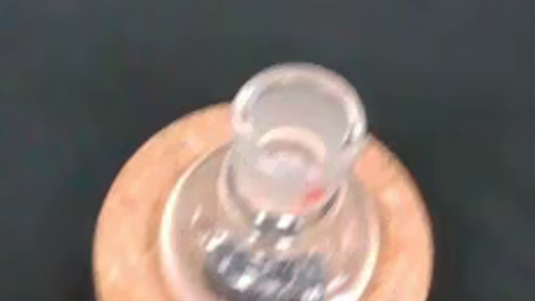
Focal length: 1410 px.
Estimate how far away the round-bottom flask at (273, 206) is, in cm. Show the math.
Physical span ~ 4.8 cm
Edge pixels: (165, 206), (374, 206)
Span in the image = 374 - 165 = 209 px
Distance from the camera = focal length * physical span / span in the image = 1410 * 4.8 / 209 = 32.4 cm
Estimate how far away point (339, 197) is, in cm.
30.7
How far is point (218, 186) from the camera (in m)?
0.309
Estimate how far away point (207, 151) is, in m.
0.336
